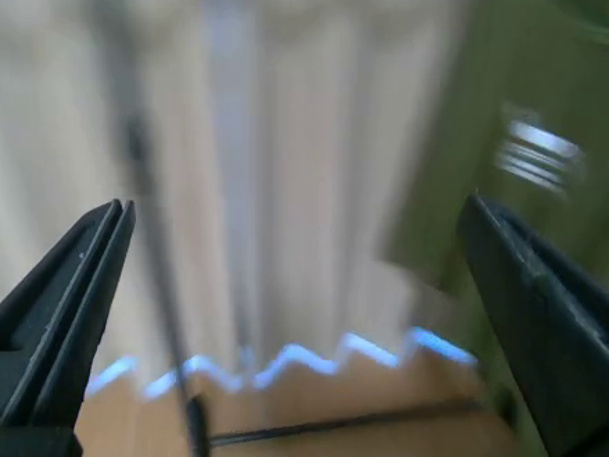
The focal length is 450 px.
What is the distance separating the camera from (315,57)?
623mm

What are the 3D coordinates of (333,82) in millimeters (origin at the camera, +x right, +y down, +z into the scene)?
(40, -206, 645)

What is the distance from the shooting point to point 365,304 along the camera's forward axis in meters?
0.98

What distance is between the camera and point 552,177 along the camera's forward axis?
1.751 feet

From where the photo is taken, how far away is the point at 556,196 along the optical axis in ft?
1.77

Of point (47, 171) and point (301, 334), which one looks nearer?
point (47, 171)

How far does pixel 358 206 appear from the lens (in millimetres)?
797

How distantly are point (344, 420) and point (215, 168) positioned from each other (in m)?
0.67

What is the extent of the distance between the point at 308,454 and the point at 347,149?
658 mm

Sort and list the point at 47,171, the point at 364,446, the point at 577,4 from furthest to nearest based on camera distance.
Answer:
the point at 364,446
the point at 47,171
the point at 577,4

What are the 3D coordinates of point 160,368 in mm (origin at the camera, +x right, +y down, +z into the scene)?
(-326, 317, 998)

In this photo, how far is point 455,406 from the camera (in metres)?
1.07

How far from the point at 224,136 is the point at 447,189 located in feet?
1.07

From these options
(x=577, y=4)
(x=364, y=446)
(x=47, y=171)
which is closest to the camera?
(x=577, y=4)

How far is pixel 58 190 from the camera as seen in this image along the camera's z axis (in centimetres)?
67.5

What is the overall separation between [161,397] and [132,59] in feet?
2.52

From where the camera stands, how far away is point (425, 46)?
65.2 cm

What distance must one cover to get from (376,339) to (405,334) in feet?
0.23

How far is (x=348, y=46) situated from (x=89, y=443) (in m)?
0.95

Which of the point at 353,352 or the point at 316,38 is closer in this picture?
the point at 316,38

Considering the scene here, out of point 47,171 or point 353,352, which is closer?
point 47,171

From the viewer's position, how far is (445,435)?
1021 millimetres

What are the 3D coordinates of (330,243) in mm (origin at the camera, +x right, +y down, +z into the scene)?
(47, 27, 828)
